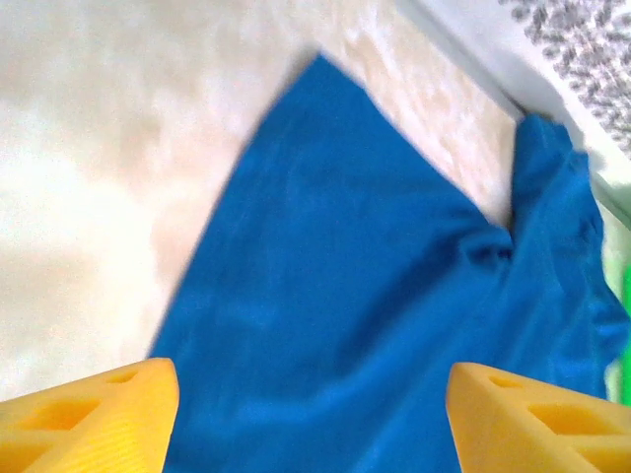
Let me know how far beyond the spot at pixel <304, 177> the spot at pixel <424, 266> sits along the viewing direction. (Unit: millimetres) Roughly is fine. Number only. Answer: 52
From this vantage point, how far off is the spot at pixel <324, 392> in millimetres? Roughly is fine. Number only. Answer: 247
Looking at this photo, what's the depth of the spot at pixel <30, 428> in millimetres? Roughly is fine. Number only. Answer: 64
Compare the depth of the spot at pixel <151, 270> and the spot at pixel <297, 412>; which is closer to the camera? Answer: spot at pixel <151, 270>
